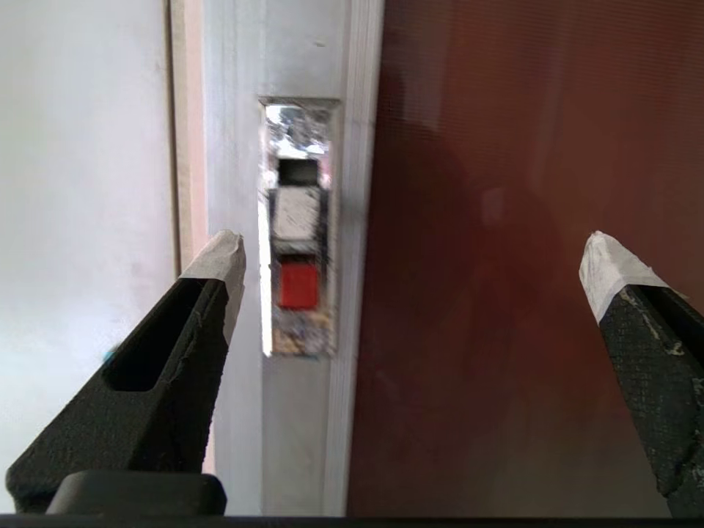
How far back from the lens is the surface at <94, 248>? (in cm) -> 30.8 cm
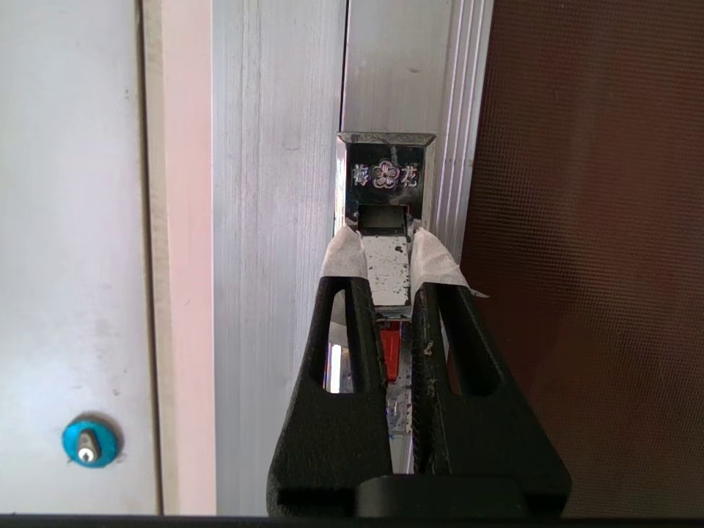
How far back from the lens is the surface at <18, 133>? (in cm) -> 21.8 cm
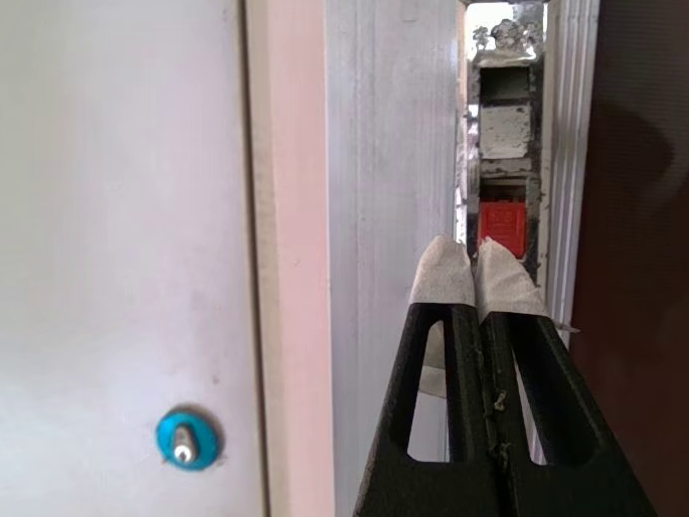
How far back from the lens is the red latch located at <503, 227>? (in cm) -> 14.7 cm
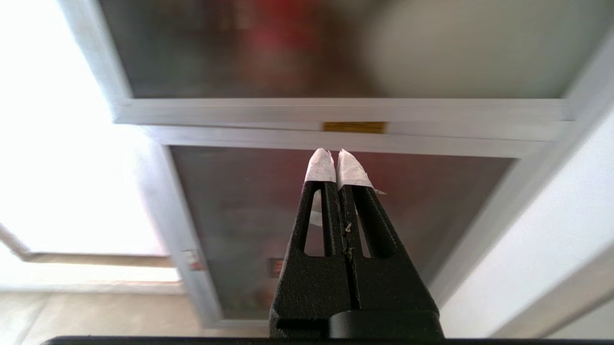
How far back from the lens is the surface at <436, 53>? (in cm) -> 38.5 cm
